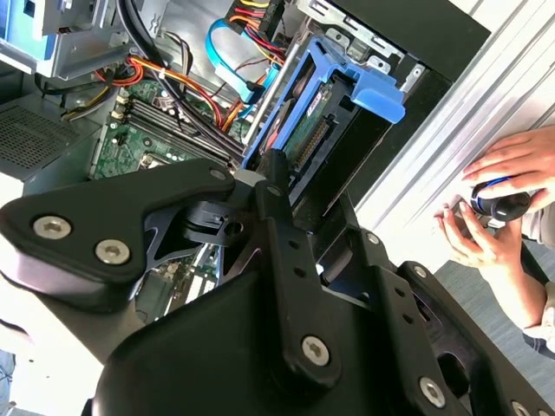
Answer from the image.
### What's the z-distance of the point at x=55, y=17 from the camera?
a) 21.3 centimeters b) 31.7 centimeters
a) 21.3 centimeters

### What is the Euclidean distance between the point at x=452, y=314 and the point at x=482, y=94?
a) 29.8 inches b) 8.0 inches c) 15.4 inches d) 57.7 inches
c) 15.4 inches

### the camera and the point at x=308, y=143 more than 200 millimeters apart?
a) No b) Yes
a) No

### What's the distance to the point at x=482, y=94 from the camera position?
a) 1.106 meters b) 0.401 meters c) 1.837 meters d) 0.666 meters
b) 0.401 meters

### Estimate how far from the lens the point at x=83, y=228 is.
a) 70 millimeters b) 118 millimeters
a) 70 millimeters

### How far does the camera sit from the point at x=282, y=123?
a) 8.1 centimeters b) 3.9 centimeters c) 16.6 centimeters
c) 16.6 centimeters

